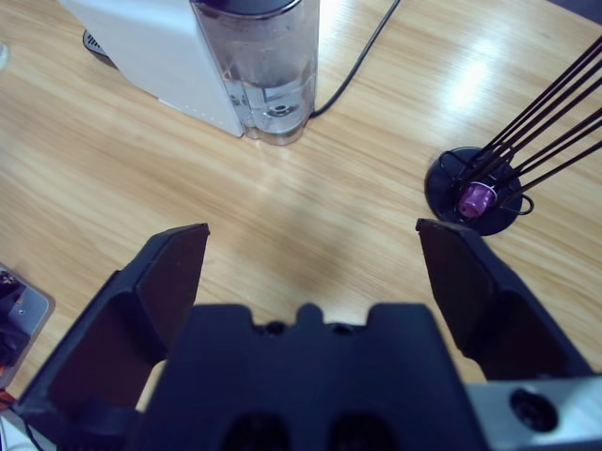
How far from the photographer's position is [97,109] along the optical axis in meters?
0.366

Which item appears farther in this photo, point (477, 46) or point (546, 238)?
point (477, 46)

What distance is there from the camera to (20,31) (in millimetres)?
400

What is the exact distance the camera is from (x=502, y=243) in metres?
0.323

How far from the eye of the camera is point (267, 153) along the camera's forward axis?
0.350 metres

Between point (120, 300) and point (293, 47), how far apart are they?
0.234m

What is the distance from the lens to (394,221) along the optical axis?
330 mm

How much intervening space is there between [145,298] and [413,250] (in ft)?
0.976

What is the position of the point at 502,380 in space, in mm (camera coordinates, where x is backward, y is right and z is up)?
(-73, 51, -37)

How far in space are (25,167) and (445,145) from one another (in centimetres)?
53.6

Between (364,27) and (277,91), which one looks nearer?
(277,91)

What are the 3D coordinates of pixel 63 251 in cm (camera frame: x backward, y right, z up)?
(-32.4, -28.8, -1.5)

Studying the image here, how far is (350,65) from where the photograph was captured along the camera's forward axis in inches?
14.85

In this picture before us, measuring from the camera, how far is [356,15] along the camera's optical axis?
39.5cm

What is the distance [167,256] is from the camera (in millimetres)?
87

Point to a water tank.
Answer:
(255, 66)

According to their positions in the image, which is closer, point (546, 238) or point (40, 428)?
point (40, 428)

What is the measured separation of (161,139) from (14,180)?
196 mm
